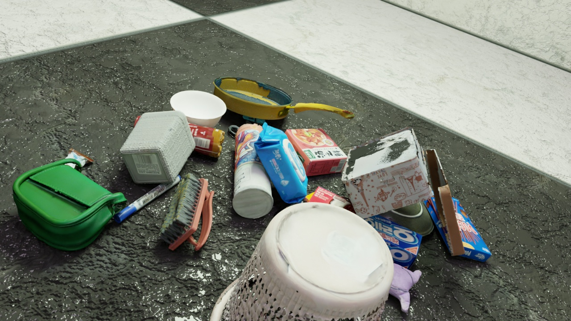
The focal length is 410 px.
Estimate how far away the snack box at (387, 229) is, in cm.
73.1
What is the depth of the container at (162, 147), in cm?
74.1
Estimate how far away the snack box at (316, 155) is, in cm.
89.6
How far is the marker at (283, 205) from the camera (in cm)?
77.8
